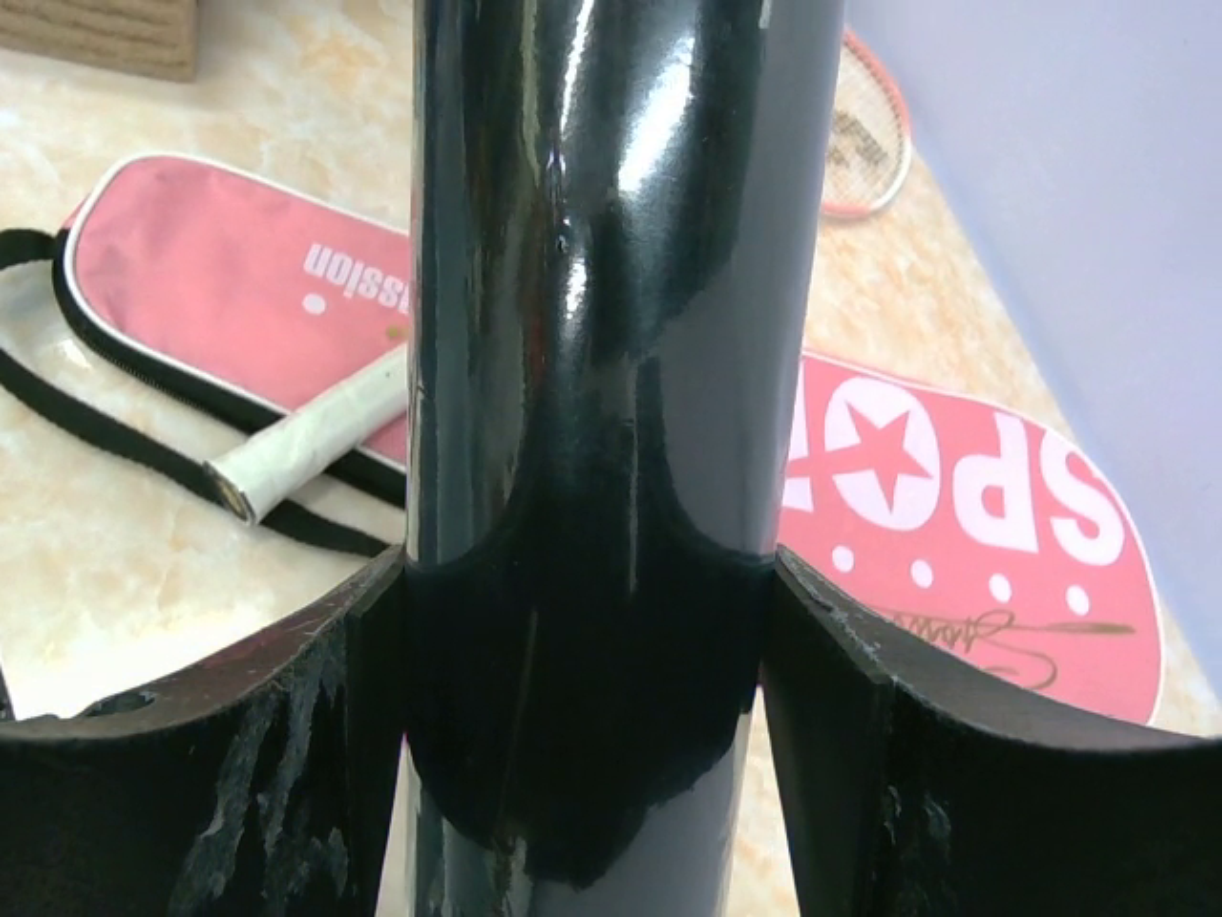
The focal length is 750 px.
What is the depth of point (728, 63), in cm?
9.0
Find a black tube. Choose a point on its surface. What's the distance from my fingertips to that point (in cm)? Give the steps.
Where the fingertips would meet: pixel (591, 566), depth ≈ 14.9 cm
Black tube: pixel (621, 151), depth ≈ 9.0 cm
Ahead = object depth − fingertip depth = 9.0 − 14.9 = -5.9 cm
Right of the fingertips ≈ 0.5 cm
Down from the fingertips ≈ -5.8 cm
Distance = √(ahead² + right² + down²) = √((-5.9)² + 0.5² + (-5.8)²) = 8.3 cm
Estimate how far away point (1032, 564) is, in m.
0.506
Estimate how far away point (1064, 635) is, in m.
0.493
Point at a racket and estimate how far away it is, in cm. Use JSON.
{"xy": [871, 134], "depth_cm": 62.7}
